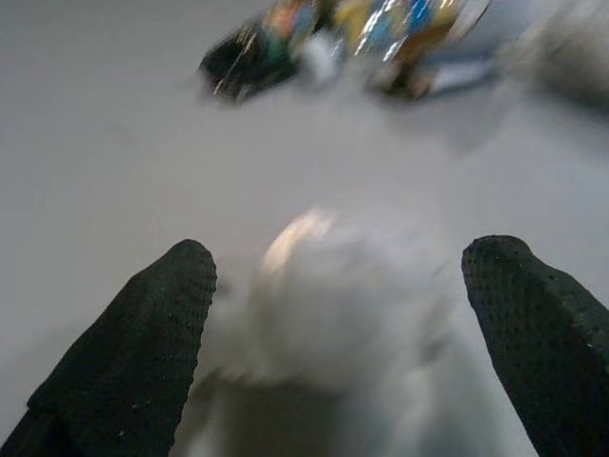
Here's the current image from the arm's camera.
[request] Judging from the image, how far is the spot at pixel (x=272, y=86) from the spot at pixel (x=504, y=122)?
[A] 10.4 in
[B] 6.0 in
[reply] [B]
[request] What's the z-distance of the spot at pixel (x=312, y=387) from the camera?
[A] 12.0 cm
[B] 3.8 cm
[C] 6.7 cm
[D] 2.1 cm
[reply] [A]
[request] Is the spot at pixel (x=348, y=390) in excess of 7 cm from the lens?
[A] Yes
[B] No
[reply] [A]
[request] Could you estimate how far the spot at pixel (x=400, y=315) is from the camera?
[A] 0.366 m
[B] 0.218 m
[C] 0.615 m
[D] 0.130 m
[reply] [D]
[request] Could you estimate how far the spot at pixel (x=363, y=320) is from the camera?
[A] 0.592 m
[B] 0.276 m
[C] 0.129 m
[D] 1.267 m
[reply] [C]
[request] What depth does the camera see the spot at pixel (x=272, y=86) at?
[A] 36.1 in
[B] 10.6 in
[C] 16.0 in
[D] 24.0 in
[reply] [B]
